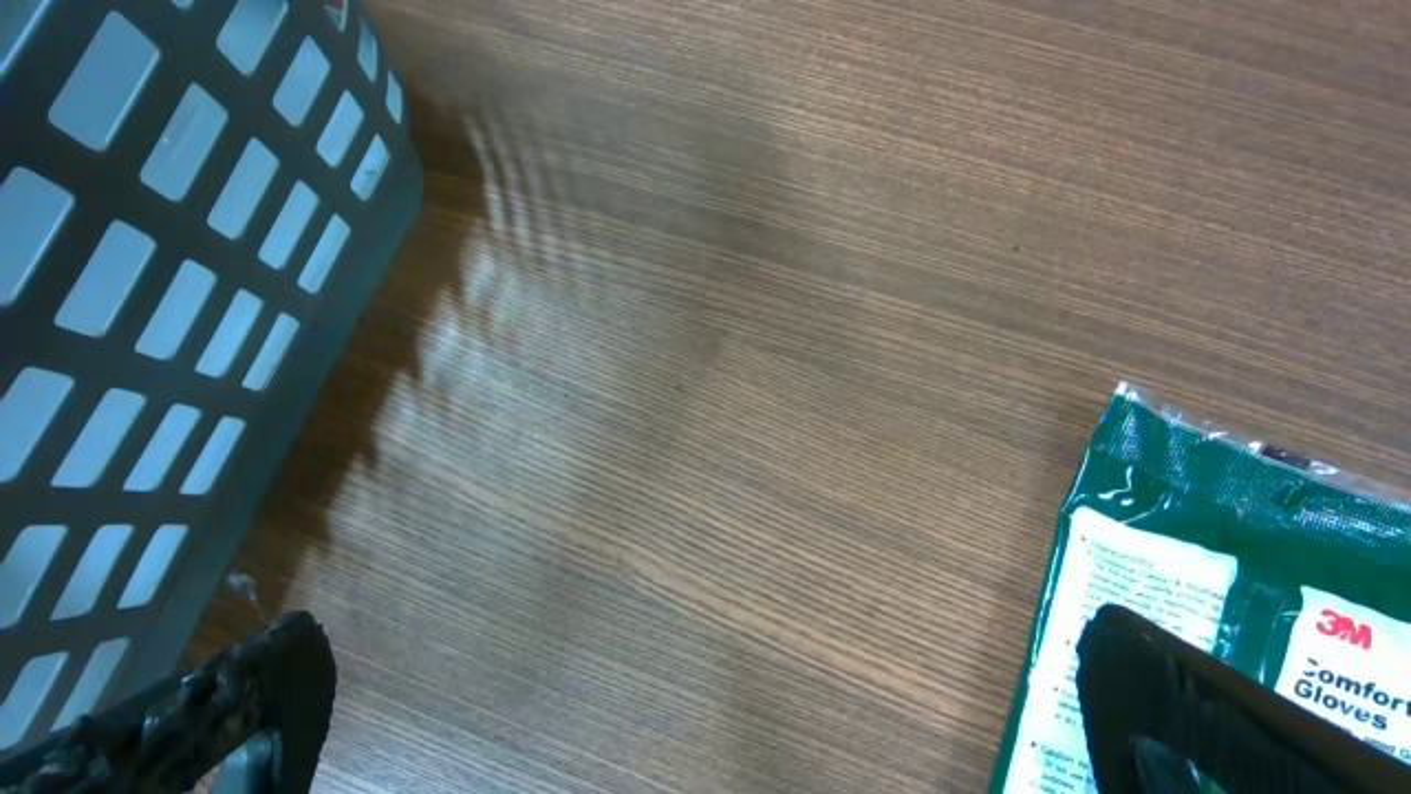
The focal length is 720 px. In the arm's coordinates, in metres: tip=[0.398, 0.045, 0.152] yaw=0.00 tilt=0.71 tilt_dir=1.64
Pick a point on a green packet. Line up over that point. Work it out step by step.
Green packet: at (1222, 537)
Going straight down, the gripper lands at: (735, 610)
Offset right in the image ≈ 0.162 m
Offset up in the image ≈ 0.024 m
Image right, in the arm's axes = (cos(yaw), sin(yaw)) = (cos(0.00), sin(0.00)) = (1.000, 0.000)
Image up, in the arm's axes = (-sin(yaw), cos(yaw)) = (0.000, 1.000)
Move = offset right × image right + offset up × image up = 0.162 × (1.000, 0.000) + 0.024 × (0.000, 1.000) = (0.162, 0.024) m
Target = tip + move = (0.398, 0.045) + (0.162, 0.024) = (0.560, 0.069) m
Distance to move = √(0.162² + 0.024²) = 0.164 m
Lined up before the move (within 0.02 m)? 0.164 ≥ 0.02, so no
